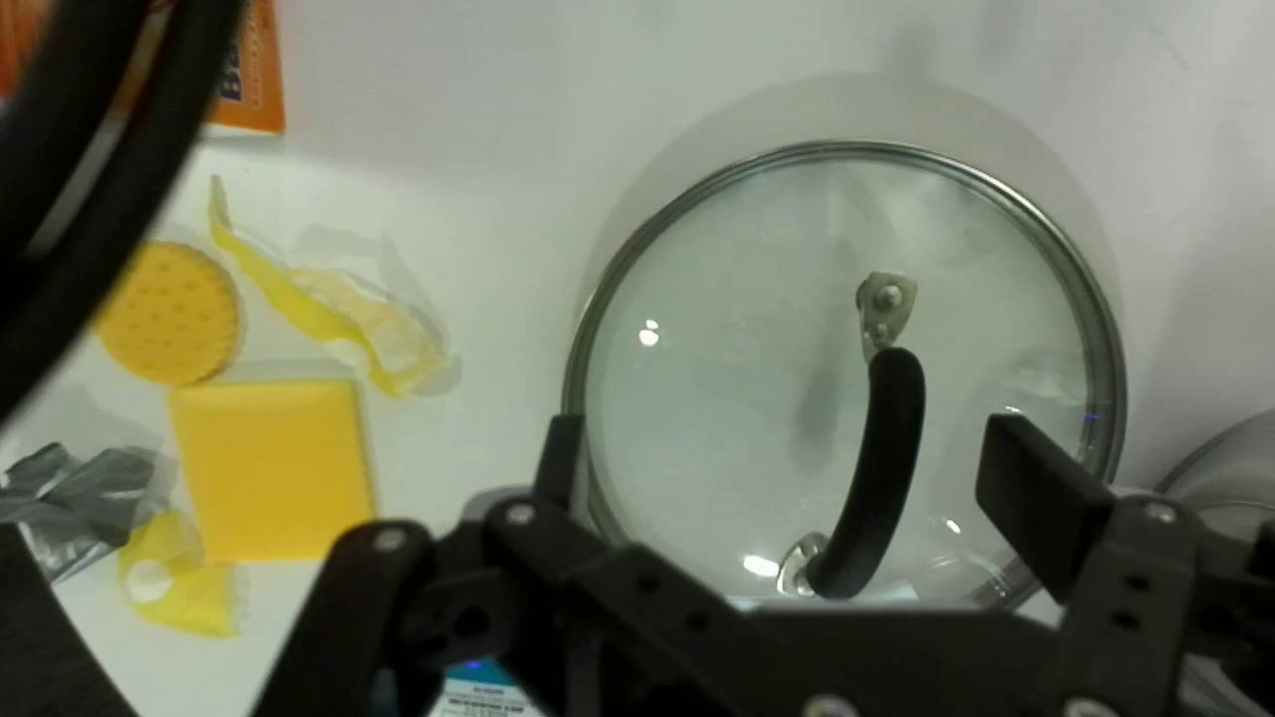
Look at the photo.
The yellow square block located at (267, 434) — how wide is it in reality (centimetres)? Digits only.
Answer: 6.6
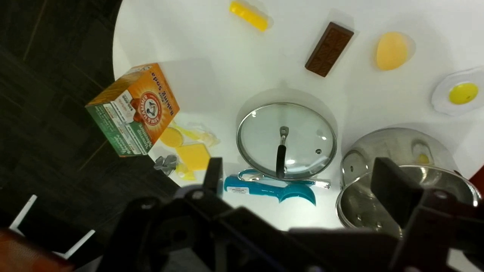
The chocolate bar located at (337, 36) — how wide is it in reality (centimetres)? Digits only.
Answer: 3.2
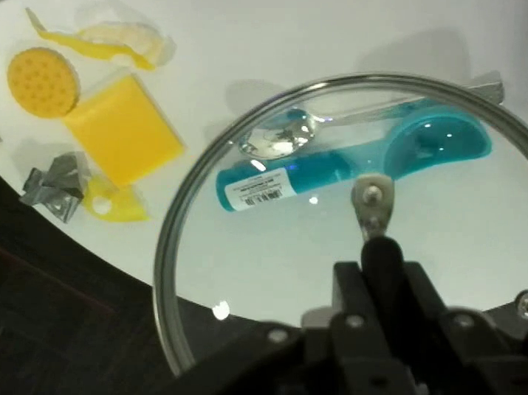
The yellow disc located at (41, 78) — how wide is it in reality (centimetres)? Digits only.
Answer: 5.0
